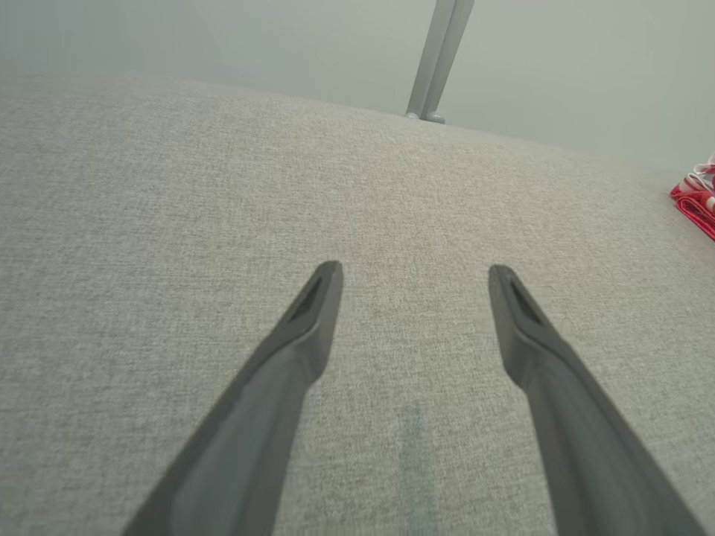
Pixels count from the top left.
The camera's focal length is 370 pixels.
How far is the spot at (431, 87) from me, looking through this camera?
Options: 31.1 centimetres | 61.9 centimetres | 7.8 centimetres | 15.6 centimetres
61.9 centimetres
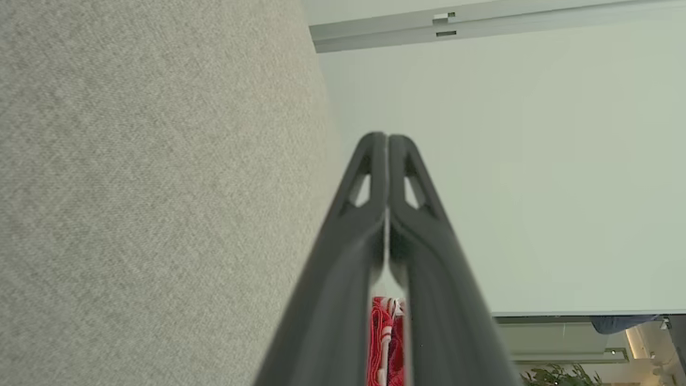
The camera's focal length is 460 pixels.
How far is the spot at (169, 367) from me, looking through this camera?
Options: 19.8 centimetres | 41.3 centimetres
19.8 centimetres
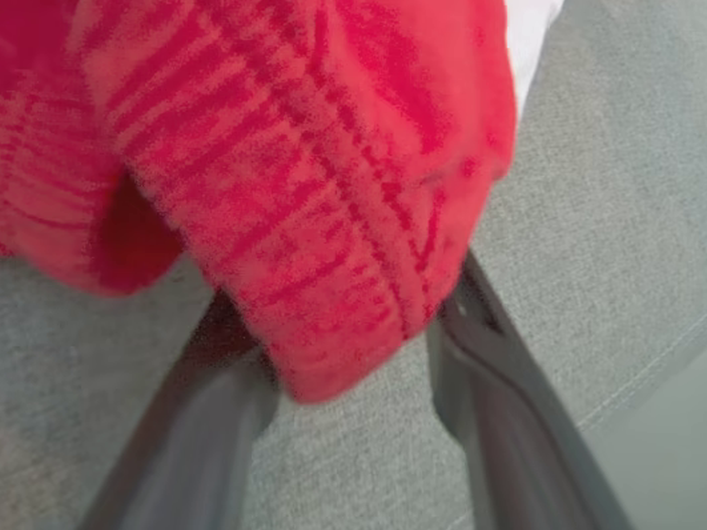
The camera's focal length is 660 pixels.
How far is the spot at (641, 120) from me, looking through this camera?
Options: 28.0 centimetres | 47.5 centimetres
28.0 centimetres
